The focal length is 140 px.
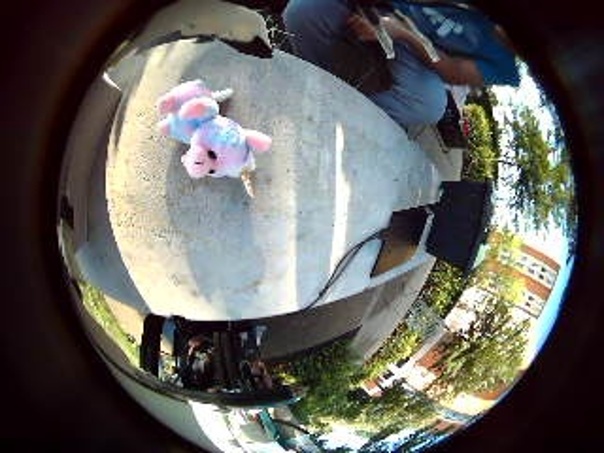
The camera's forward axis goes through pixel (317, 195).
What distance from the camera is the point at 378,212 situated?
0.382 metres

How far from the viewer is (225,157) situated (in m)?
0.133

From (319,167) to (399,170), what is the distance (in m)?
0.288

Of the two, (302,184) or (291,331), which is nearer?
(302,184)

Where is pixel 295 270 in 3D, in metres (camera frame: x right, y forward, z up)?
(-0.042, 0.299, -0.135)

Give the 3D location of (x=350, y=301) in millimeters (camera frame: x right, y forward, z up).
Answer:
(385, 1350, -987)

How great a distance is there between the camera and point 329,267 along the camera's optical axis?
1.133 feet

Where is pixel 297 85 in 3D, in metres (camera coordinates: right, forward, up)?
(-0.032, 0.205, 0.226)

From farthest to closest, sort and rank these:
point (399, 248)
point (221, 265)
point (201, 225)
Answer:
point (399, 248) → point (221, 265) → point (201, 225)

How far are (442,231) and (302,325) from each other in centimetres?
138.0

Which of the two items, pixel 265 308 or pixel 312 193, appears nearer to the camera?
pixel 312 193

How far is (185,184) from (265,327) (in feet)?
4.249

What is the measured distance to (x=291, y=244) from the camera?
27.7 cm

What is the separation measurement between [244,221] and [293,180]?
4.34 inches

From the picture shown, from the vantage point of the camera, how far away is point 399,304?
7.742 feet

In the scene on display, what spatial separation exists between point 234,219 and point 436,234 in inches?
36.00

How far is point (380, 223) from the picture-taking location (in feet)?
1.309

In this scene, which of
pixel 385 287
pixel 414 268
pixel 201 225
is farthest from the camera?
pixel 414 268

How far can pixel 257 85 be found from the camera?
0.575 ft

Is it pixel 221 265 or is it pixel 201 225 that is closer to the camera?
pixel 201 225

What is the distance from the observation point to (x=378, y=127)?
31.8 centimetres

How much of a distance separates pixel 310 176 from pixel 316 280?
0.252m

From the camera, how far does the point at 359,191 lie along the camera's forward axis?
0.328m
